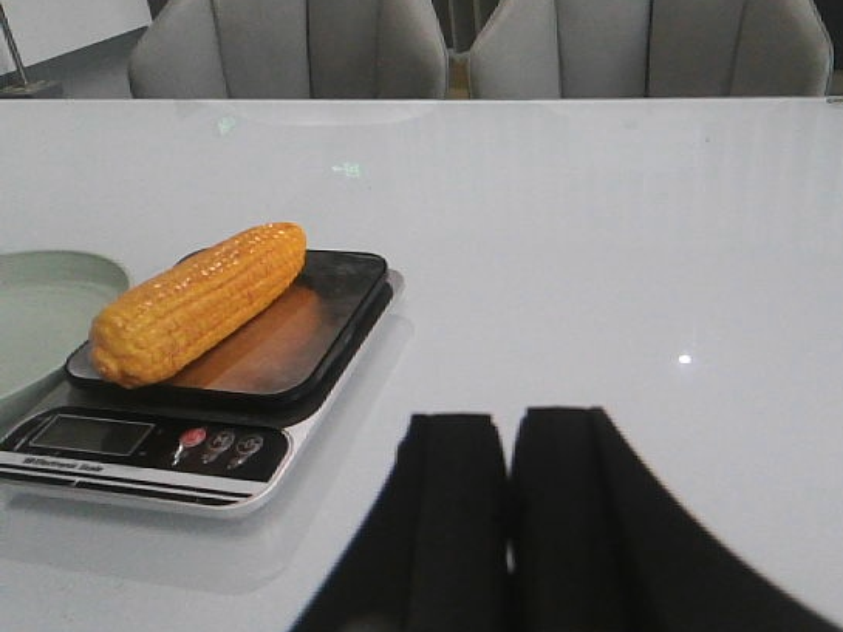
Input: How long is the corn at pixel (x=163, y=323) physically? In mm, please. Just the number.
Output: 133
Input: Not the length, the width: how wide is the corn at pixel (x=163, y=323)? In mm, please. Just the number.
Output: 44
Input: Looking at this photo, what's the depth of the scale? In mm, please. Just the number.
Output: 352
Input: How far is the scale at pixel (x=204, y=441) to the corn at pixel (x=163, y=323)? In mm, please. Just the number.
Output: 59
